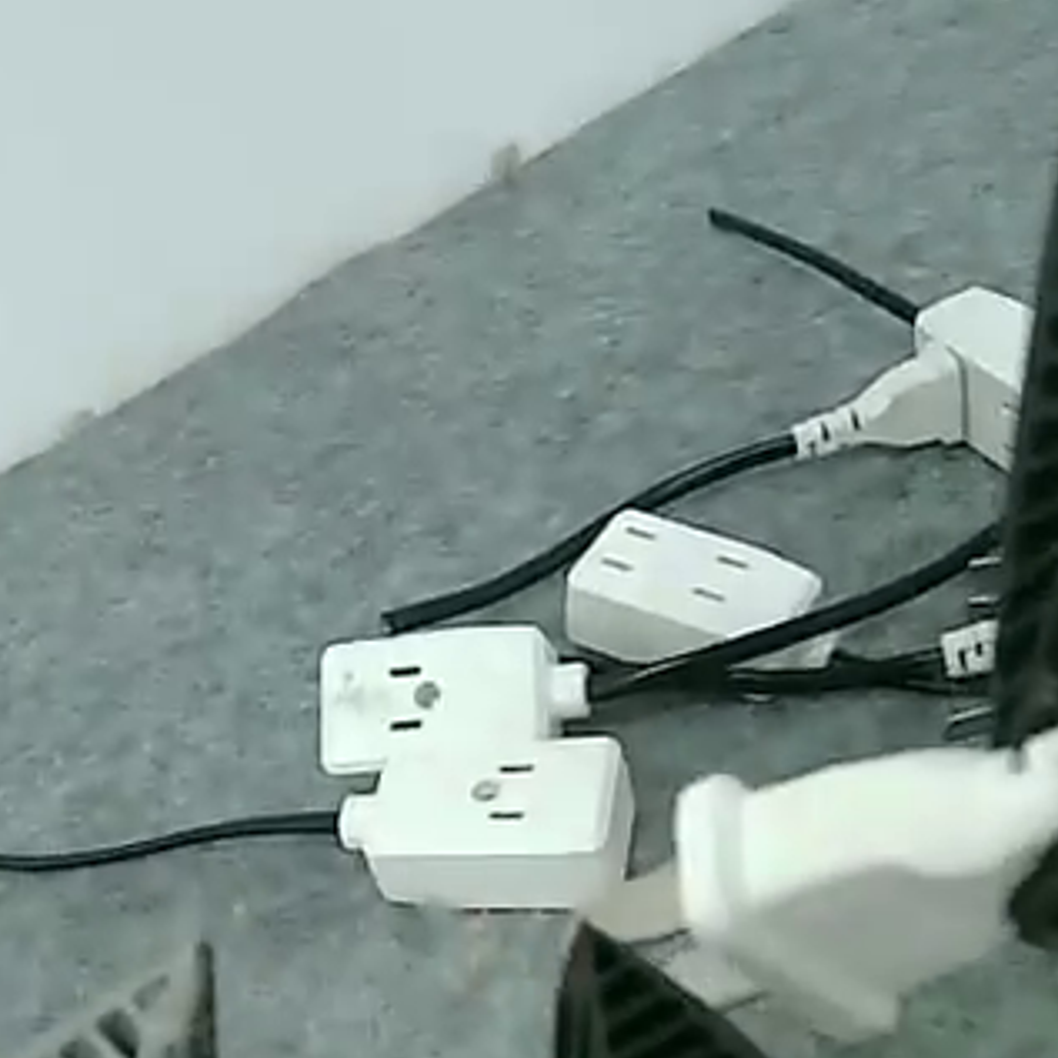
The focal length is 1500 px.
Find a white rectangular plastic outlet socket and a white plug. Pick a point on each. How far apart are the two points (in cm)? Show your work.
White rectangular plastic outlet socket: at (659, 589), depth ≈ 31.5 cm
White plug: at (465, 829), depth ≈ 28.4 cm
Gap across the image ≈ 6.4 cm
Depth gap = 31.5 − 28.4 = 3.1 cm
Straight-line distance = √(gap across the image² + depth gap²) = √(6.4² + 3.1²) = 7.1 cm
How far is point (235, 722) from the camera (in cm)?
35.4
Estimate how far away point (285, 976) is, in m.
0.29
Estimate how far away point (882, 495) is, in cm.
35.1
